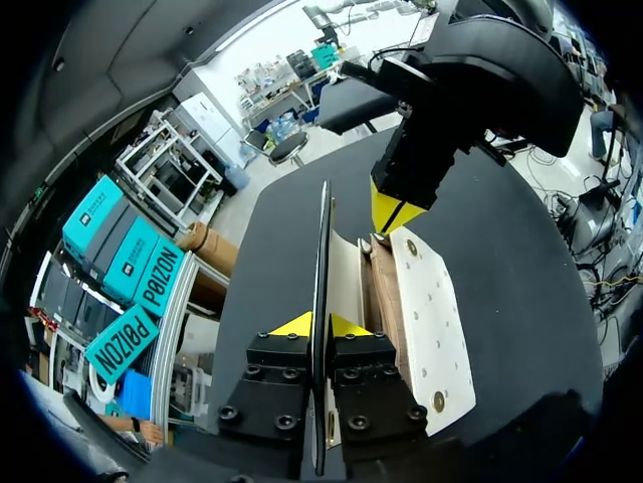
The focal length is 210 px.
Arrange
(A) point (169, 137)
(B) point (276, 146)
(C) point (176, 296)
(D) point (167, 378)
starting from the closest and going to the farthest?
1. (D) point (167, 378)
2. (C) point (176, 296)
3. (B) point (276, 146)
4. (A) point (169, 137)

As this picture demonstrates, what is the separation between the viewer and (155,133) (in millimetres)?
2199

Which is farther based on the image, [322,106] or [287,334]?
[322,106]

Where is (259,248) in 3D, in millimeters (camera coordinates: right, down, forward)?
(-157, 22, 527)

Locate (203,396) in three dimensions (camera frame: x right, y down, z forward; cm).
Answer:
(-63.8, 85.2, 78.0)

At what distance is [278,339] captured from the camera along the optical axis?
8.5cm

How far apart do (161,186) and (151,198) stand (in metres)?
0.291

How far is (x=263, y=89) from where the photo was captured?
3933mm

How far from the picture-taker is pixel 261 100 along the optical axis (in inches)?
158.71

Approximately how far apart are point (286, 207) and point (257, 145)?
49.18 inches

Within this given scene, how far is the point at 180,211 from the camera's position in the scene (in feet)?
8.174

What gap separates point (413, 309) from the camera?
147 millimetres

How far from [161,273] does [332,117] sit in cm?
105.6

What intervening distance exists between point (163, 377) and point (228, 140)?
4.301 m

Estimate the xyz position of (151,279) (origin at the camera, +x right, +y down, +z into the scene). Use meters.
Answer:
(-0.716, 0.167, 0.673)

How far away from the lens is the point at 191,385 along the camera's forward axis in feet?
2.540

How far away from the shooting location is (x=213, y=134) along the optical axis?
132.08 inches

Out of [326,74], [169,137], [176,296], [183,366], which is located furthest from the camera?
[326,74]

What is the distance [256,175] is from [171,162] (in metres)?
1.477

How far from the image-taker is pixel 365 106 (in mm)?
819

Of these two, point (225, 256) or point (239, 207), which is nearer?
point (225, 256)

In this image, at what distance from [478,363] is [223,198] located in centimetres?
398.2
